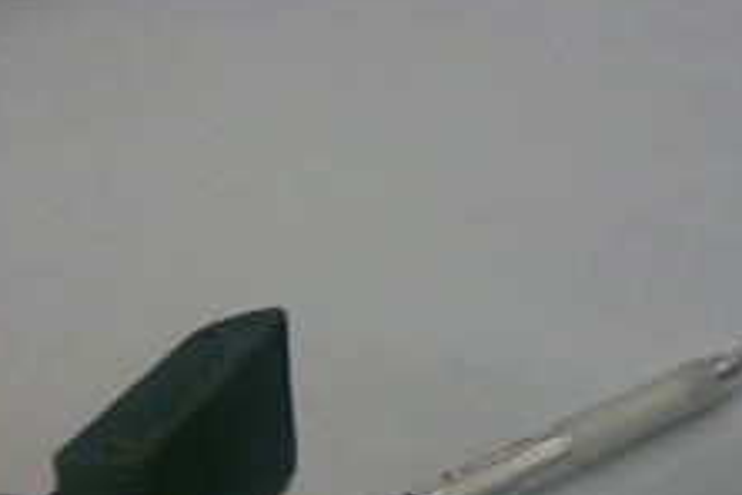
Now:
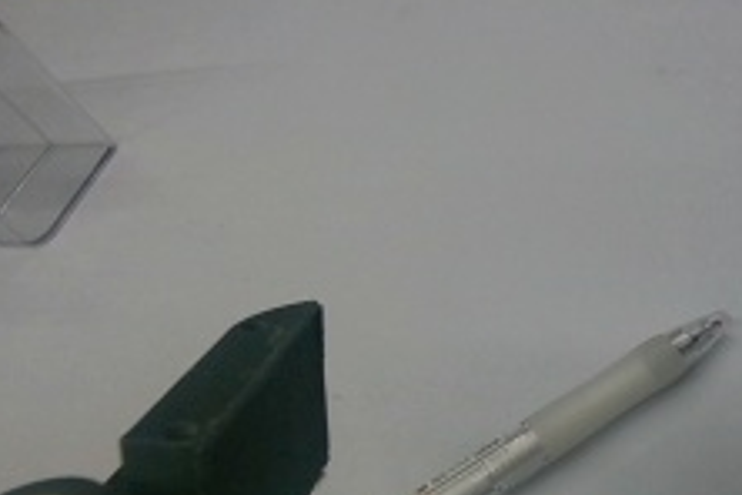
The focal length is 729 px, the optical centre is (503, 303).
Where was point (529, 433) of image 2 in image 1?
[563, 435]
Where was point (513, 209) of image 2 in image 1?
[556, 214]
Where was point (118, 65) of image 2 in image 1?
[151, 7]
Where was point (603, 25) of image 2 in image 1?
[659, 53]
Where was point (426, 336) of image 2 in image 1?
[457, 325]
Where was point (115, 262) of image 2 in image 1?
[130, 203]
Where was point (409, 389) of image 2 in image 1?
[435, 376]
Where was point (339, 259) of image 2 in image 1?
[372, 236]
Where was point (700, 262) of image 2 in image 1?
[741, 295]
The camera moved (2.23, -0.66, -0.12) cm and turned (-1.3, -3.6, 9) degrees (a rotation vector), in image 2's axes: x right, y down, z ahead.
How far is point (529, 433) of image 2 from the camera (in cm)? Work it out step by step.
Match in image 1: (563, 435)
Lens distortion: small
Without the rotation = (563, 435) rotated by (1.3, 3.6, -9) degrees = (628, 404)
Disparity in x = 628 − 529 = 99 px
Pixels from centre = 628 − 503 = 125 px
Depth = (focal length × move right − pixels from centre × move ahead) ÷ disparity = (729 × 2.23 − 125 × (-0.12)) ÷ 99 = (1625.67 − (-15)) ÷ 99 = 1640.67 ÷ 99 = 16.6 cm
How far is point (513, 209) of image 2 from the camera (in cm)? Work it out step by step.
Match in image 1: (556, 214)
Lens distortion: small
Without the rotation = (556, 214) rotated by (1.3, 3.6, -9) degrees = (586, 186)
Disparity in x = 586 − 513 = 73 px
Pixels from centre = 586 − 503 = 83 px
Depth = (focal length × move right − pixels from centre × move ahead) ÷ disparity = (729 × 2.23 − 83 × (-0.12)) ÷ 73 = (1625.67 − (-9.96)) ÷ 73 = 1635.63 ÷ 73 = 22.4 cm
